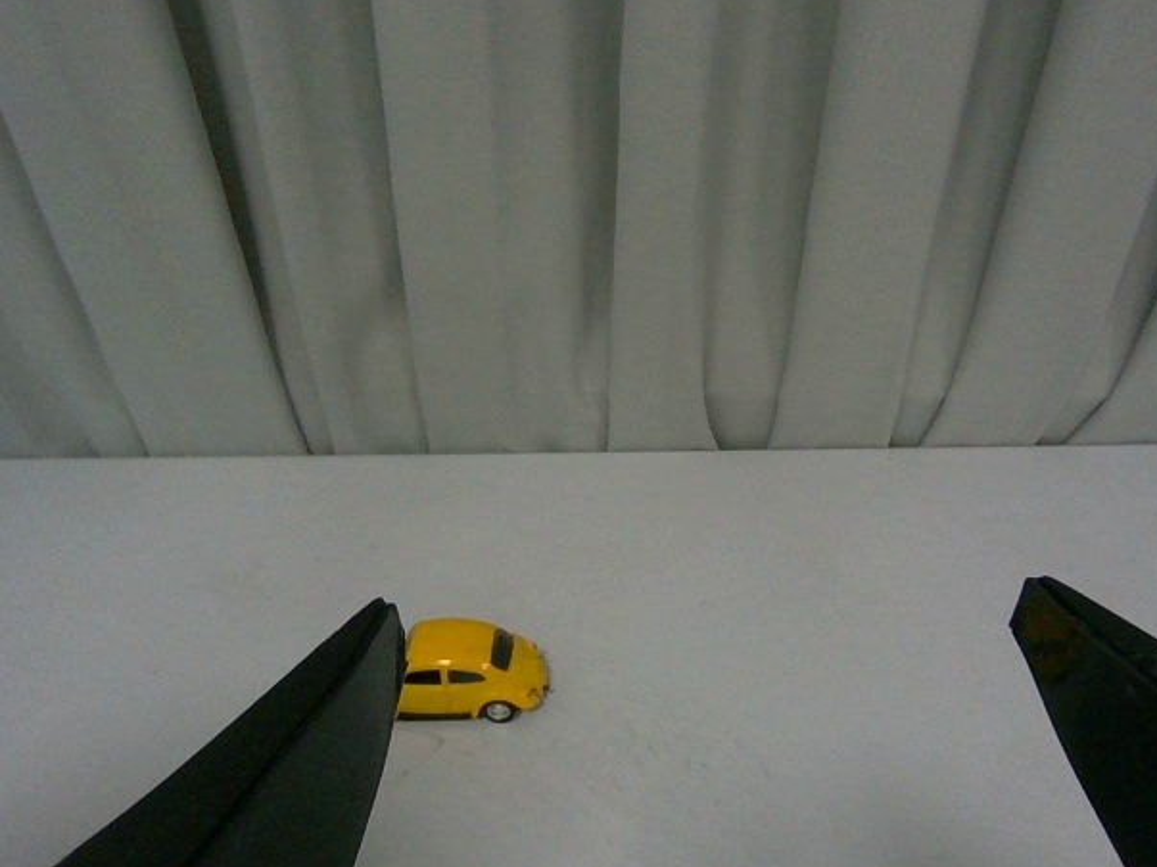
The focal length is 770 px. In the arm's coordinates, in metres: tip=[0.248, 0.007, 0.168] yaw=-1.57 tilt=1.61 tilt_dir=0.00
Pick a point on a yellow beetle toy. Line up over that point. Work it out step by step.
Yellow beetle toy: pixel (471, 672)
Where the gripper would land: below the image
Gap right in the image ≈ -0.085 m
Gap up in the image ≈ 0.203 m
Image right, in the arm's axes = (cos(yaw), sin(yaw)) = (cos(-1.57), sin(-1.57)) = (0.001, -1.000)
Image up, in the arm's axes = (-sin(yaw), cos(yaw)) = (1.000, 0.001)
Move = gap right * image right + gap up * image up = -0.085 * (0.001, -1.000) + 0.203 * (1.000, 0.001) = (0.203, 0.085) m
New position = tip + move = (0.248, 0.007) + (0.203, 0.085) = (0.451, 0.092) m
Length of the move = sqrt(0.203^2 + 0.085^2) = 0.220 m
Lined up before the move (within 0.02 m)? 0.220 >= 0.02, so no
